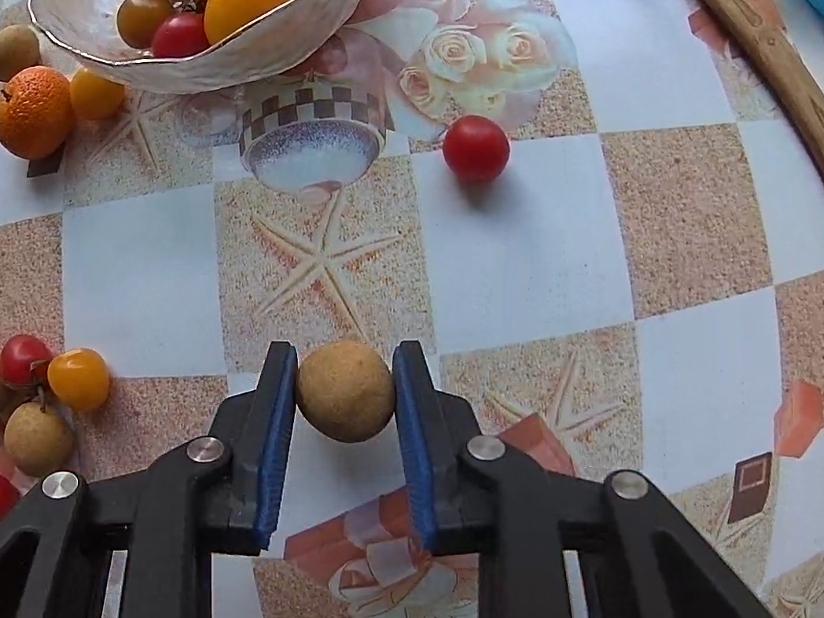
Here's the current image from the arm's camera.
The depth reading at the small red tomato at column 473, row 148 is fourteen centimetres.
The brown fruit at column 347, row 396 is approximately two centimetres in width.
